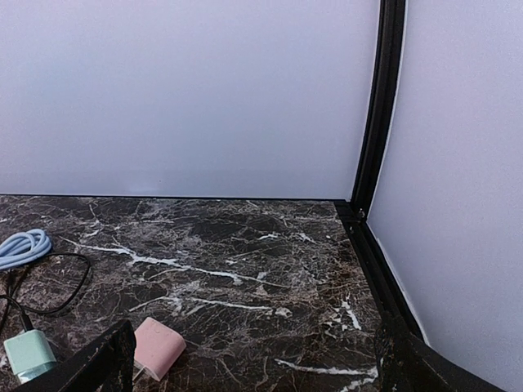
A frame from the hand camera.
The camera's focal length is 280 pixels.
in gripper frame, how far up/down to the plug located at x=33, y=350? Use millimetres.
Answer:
101 millimetres down
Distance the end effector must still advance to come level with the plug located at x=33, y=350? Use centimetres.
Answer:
2.7 centimetres
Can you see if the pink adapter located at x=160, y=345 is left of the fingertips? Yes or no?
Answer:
Yes
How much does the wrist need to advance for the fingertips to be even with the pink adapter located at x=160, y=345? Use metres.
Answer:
0.065 metres
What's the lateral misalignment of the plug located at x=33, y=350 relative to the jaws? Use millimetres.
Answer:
189 millimetres to the left
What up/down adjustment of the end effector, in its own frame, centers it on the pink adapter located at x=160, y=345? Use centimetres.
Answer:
10.9 centimetres down
